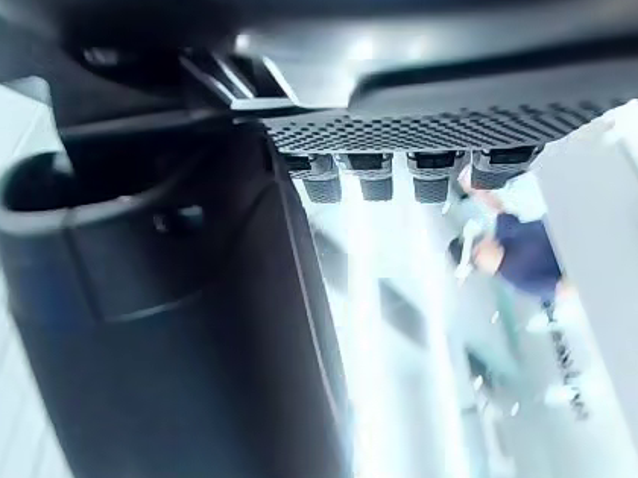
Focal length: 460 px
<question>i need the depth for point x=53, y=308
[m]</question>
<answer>0.057</answer>
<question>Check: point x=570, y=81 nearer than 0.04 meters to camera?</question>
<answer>No.</answer>
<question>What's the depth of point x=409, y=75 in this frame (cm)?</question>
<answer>6.0</answer>
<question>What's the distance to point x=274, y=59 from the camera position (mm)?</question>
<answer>60</answer>
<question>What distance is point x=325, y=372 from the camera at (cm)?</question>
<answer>7.2</answer>
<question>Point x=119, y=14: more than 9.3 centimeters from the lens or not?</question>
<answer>No.</answer>
